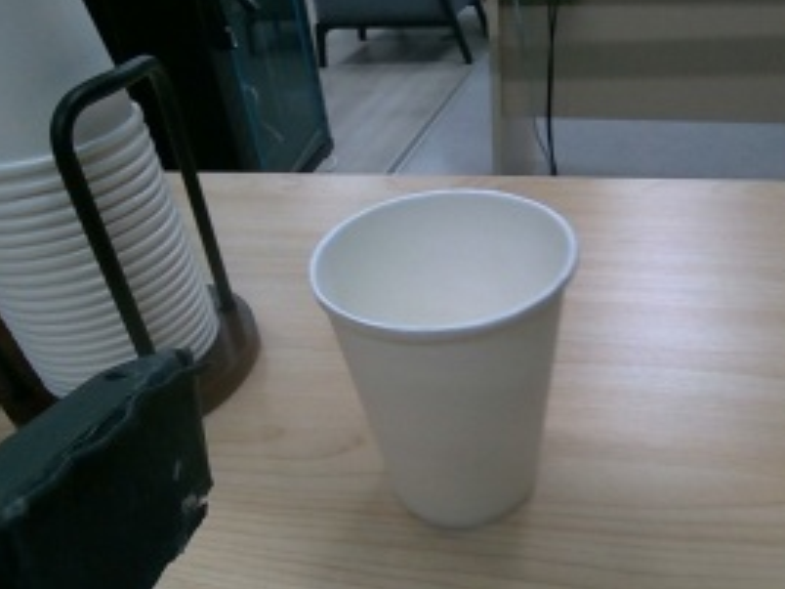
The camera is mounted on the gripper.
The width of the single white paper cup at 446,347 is 59 millimetres.
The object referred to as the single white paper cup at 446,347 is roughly 103 millimetres long.
